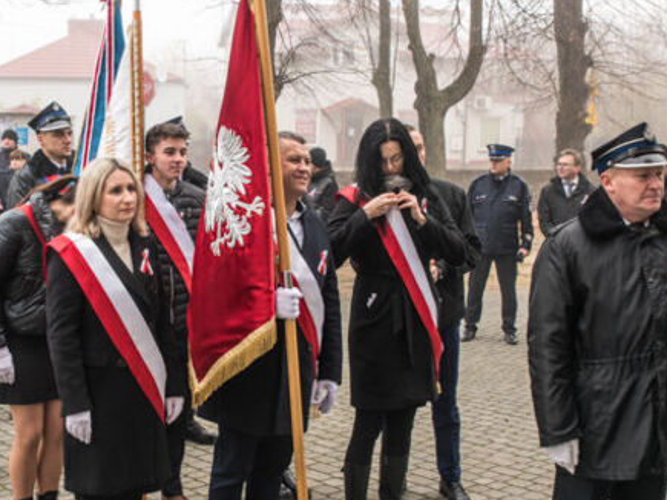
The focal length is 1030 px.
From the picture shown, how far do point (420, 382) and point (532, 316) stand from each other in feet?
4.07

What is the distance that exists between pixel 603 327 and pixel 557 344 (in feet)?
0.59

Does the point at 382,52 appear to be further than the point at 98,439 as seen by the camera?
Yes

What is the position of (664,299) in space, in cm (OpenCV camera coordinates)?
(122, 19, 398)

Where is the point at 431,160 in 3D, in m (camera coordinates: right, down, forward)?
(1.78, -1.65, 19.39)

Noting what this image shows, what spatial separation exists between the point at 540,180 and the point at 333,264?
31291 mm

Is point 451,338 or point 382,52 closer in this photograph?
point 451,338

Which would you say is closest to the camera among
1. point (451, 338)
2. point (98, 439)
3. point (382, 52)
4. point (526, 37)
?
point (98, 439)

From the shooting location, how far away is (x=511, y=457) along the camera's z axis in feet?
23.5

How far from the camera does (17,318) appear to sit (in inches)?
196

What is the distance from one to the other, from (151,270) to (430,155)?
50.2 ft

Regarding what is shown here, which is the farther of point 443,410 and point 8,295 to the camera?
point 443,410

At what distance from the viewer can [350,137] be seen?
5727cm

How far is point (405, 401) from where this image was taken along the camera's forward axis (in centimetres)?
517

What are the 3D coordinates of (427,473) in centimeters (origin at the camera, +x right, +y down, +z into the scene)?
(60, 145, 675)

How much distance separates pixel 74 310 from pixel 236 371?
753mm

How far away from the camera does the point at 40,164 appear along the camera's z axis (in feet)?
20.4

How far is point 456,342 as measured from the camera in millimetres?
6131

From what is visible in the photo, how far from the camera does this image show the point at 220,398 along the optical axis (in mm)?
4623

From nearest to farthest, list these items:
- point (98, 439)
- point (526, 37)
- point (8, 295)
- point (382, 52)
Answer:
point (98, 439), point (8, 295), point (526, 37), point (382, 52)

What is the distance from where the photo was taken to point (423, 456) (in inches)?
280

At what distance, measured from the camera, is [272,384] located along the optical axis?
4550 mm

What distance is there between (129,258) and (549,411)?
178cm
